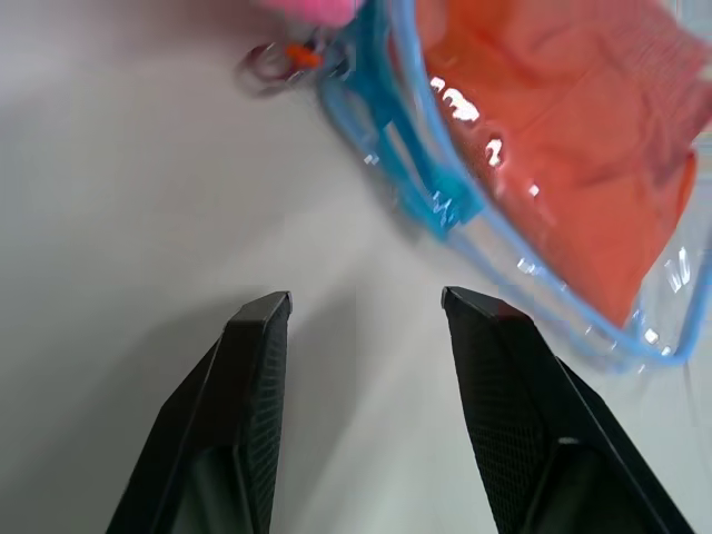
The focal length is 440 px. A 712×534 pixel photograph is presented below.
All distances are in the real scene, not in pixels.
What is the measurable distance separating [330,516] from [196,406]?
57 mm

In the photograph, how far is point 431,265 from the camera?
140 mm

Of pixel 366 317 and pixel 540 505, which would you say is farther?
pixel 366 317

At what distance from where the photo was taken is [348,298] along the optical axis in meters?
0.121

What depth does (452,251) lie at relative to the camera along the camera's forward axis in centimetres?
14.5

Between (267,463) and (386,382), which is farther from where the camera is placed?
(386,382)

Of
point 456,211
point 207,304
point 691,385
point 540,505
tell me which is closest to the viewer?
point 540,505

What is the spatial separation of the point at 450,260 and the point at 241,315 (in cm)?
8.3

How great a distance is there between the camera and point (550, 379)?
0.213ft

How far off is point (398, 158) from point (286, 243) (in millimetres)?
45

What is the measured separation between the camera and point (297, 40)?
130 millimetres

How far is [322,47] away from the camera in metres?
0.127

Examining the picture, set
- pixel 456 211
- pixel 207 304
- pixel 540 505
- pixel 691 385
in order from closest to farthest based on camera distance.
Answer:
1. pixel 540 505
2. pixel 207 304
3. pixel 456 211
4. pixel 691 385

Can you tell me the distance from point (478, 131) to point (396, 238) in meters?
0.045

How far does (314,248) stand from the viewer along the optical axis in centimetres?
12.0

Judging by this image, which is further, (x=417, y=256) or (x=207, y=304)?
(x=417, y=256)

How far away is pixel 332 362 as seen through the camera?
113mm

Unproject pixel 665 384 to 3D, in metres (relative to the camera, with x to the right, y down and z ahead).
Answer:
(0.143, 0.053, 0.197)

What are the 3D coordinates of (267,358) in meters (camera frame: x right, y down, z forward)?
(-0.014, 0.015, 0.073)

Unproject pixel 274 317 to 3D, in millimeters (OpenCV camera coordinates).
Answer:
(-14, 10, 83)

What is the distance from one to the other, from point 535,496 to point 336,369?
0.192 ft

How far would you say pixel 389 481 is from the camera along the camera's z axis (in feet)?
0.362
